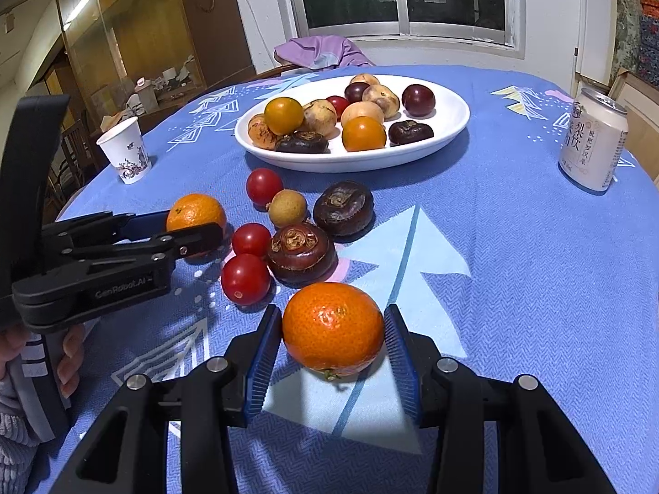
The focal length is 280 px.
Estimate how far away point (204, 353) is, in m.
0.14
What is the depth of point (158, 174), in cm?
32.8
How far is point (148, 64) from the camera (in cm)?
120.3
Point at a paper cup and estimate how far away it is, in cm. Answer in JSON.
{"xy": [122, 144], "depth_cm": 28.8}
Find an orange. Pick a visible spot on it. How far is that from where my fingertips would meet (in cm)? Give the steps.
Where the fingertips would meet: pixel (336, 318), depth ≈ 12.9 cm
Orange: pixel (332, 323), depth ≈ 10.4 cm
Forward = object depth - fingertip depth = 10.4 - 12.9 = -2.5 cm
Right of the fingertips ≈ -0.1 cm
Down from the fingertips ≈ -0.5 cm
Distance = √(forward² + right² + down²) = √((-2.5)² + (-0.1)² + (-0.5)²) = 2.6 cm
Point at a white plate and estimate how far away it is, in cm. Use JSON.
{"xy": [449, 117], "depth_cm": 26.9}
